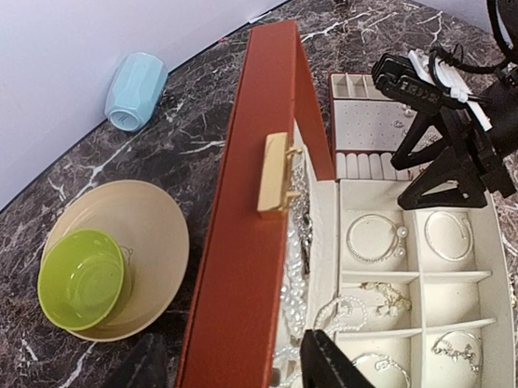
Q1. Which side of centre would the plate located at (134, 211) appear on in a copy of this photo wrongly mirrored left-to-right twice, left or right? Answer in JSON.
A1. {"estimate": "left"}

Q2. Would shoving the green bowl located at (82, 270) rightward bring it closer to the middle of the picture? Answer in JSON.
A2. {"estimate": "yes"}

